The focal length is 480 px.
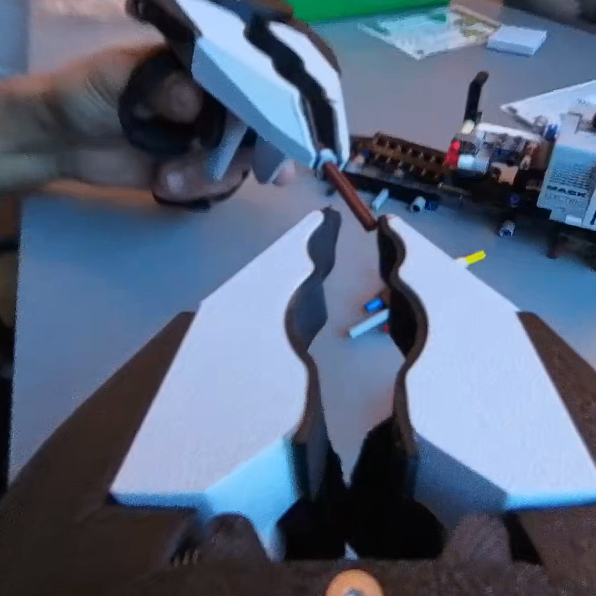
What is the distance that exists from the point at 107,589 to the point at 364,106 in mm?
397

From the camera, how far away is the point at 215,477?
0.069 metres

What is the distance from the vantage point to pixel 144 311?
0.857 feet

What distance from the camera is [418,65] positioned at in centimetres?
44.7

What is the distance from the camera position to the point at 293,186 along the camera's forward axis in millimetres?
324

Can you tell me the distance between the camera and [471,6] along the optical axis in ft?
1.828

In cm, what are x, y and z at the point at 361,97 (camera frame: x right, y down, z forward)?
(5.8, -17.7, 40.7)

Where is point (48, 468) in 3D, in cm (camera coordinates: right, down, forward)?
(-3.3, 2.3, 7.4)

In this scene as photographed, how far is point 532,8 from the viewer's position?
52.7 cm

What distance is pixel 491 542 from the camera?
0.057 m

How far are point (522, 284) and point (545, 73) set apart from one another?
11.47 inches

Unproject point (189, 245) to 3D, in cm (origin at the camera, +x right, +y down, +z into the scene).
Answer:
(-6.1, -3.3, 29.4)

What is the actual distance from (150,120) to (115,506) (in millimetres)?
187

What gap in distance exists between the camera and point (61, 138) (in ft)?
0.932

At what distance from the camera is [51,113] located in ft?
0.897
